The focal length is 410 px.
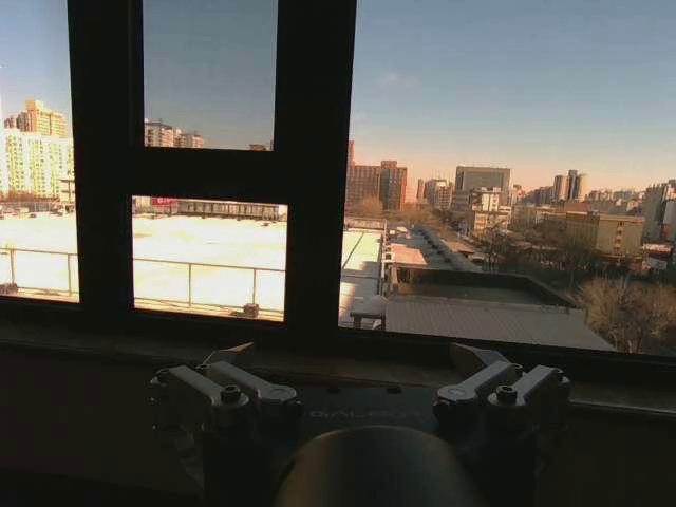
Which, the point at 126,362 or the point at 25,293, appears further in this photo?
the point at 25,293

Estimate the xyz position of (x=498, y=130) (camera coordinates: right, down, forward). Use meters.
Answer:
(0.354, -0.271, 0.883)

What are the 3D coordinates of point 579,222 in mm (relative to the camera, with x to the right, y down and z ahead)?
(536, -74, 893)

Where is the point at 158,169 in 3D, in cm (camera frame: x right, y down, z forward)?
(-42.5, -21.3, 100.4)

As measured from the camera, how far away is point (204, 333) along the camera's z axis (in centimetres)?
101.9

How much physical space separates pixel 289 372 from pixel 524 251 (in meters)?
0.584

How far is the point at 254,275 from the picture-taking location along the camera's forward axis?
1.012 metres

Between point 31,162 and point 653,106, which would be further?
point 31,162

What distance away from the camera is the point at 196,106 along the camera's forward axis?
3.173ft

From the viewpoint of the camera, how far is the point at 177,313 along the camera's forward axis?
105.4cm

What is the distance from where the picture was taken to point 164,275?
105.3cm

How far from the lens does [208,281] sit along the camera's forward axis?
1037 millimetres

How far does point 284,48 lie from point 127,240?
608 millimetres

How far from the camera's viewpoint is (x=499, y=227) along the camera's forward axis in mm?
923

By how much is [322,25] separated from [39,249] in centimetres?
93.5

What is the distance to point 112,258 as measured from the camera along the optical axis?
1.056 m

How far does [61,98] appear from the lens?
1013 mm

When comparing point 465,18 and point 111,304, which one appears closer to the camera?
point 465,18

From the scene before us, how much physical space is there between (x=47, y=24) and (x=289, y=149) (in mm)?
664

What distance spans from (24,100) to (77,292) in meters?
0.501

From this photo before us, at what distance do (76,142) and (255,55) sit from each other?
19.59 inches
